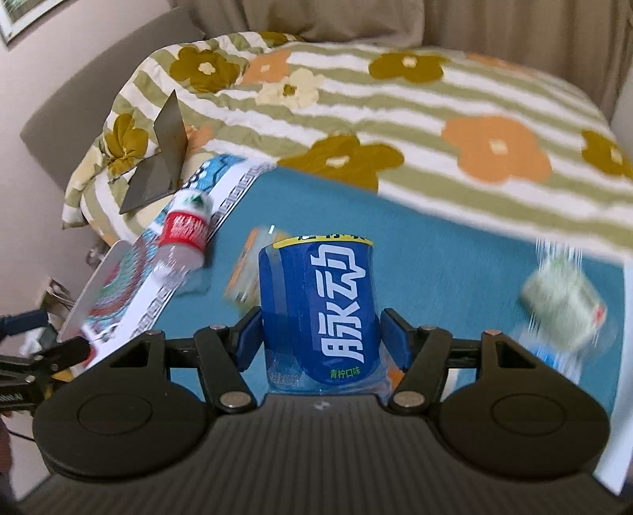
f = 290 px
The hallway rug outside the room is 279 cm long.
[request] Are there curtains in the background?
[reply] Yes, brown ones.
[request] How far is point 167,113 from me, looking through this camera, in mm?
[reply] 681 mm
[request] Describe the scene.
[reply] A black gripper with two jaws is around a blue container with white lettering, above a blue surface on a bed. A clear bottle with a red label, a clear package and other small items lie nearby. Behind them is a striped cover with large flowers, and brown curtains hang at the back.
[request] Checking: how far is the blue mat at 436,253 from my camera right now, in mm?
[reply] 301 mm
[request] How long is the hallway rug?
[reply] The hallway rug is 279 cm long.
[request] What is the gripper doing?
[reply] Grasping a blue container
